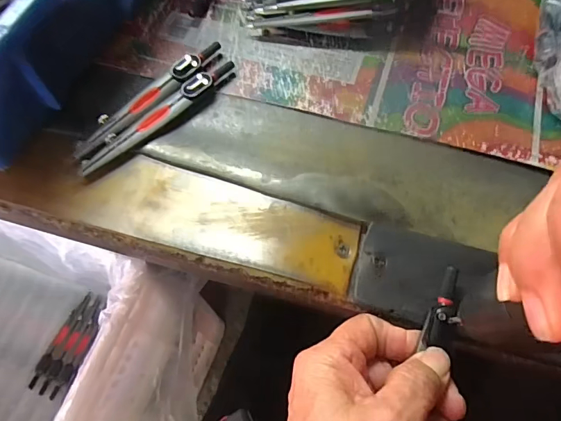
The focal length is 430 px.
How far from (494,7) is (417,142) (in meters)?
0.142

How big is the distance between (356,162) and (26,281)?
1.718 feet

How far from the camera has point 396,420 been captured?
16.8 cm

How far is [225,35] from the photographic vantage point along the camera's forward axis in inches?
12.84

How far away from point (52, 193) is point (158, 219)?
0.071m

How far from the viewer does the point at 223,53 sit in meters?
0.318

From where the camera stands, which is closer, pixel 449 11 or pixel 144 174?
pixel 144 174

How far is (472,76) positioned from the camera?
0.303 meters

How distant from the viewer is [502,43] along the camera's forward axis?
314 mm

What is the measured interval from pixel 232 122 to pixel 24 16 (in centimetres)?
12.9

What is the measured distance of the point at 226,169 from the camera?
27.0cm

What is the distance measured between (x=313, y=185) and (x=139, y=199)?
106 millimetres

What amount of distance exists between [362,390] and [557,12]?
0.949 ft

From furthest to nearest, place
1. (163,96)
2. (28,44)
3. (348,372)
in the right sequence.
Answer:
(163,96) > (28,44) > (348,372)

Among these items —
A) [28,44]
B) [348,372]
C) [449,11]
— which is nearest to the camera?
[348,372]

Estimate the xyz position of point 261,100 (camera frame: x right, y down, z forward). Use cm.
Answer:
(-1.3, -7.6, 29.9)

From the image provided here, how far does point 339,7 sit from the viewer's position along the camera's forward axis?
0.311 metres

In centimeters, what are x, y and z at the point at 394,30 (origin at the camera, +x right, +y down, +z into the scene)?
(8.2, -12.8, 30.8)

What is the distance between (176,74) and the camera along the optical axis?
29.7 cm

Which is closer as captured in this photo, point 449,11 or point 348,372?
point 348,372

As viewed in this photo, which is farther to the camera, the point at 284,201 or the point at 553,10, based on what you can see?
the point at 553,10

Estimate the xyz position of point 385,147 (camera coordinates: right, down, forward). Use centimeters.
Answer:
(6.8, -4.0, 27.7)

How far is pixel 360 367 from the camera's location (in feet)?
0.674
